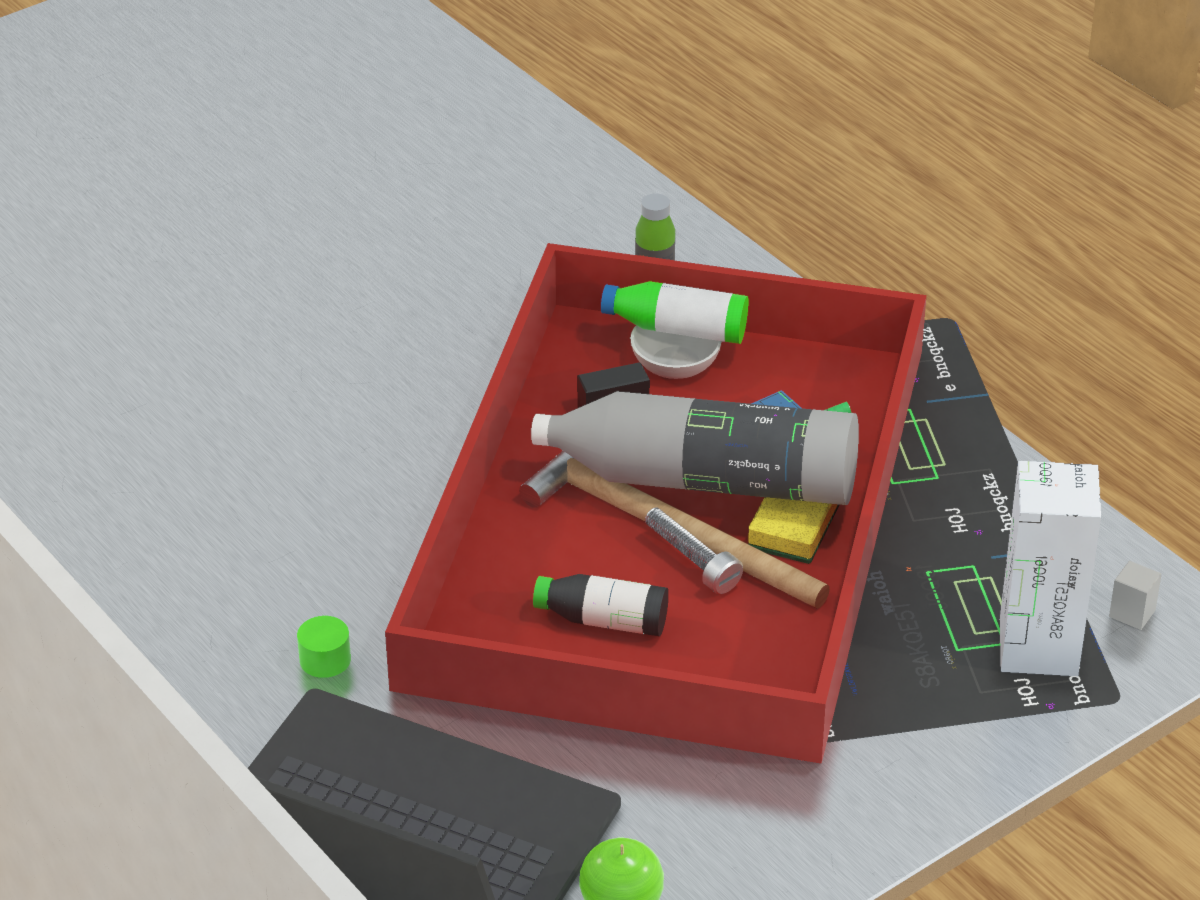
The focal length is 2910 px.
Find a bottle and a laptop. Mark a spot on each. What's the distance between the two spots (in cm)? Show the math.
Bottle: pixel (604, 602), depth: about 268.3 cm
Laptop: pixel (429, 799), depth: about 253.9 cm
Offset in the image plane: about 22.4 cm
Depth offset = 268.3 - 253.9 = 14.4 cm
Straight-line distance = sqrt(offset in the image plane^2 + depth offset^2) = sqrt(22.4^2 + 14.4^2) = 26.6 cm
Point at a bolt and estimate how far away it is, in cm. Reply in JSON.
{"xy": [712, 564], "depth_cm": 272.3}
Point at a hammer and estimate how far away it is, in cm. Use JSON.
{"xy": [699, 529], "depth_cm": 278.0}
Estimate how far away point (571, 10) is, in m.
5.27
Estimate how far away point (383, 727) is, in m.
2.60
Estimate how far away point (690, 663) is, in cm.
267.7
